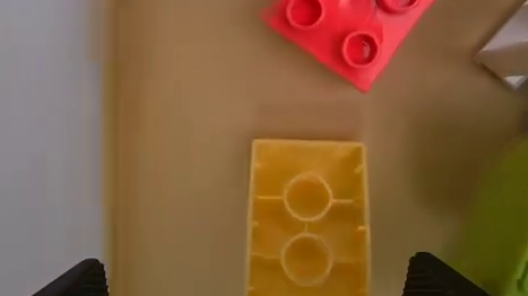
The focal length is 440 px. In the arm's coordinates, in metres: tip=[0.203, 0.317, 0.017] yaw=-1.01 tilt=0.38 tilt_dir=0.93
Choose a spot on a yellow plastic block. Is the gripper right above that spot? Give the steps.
Yellow plastic block: at (308, 231)
Going straight down, the gripper lands at: (271, 235)
Gap right in the picture: about 0.010 m
Gap up in the picture: about 0.001 m
Picture right, in the arm's axes = (cos(yaw), sin(yaw)) = (cos(-1.01), sin(-1.01)) = (0.532, -0.847)
Picture up, in the arm's axes = (-sin(yaw), cos(yaw)) = (0.847, 0.532)
Move = gap right * picture right + gap up * picture up = 0.010 * (0.532, -0.847) + 0.001 * (0.847, 0.532) = (0.006, -0.008) m
Goal = tip + move = (0.203, 0.317) + (0.006, -0.008) = (0.209, 0.309) m
Length of the move = sqrt(0.006^2 + (-0.008)^2) = 0.010 m
Lined up (within 0.02 m)? 0.010 < 0.02, so yes
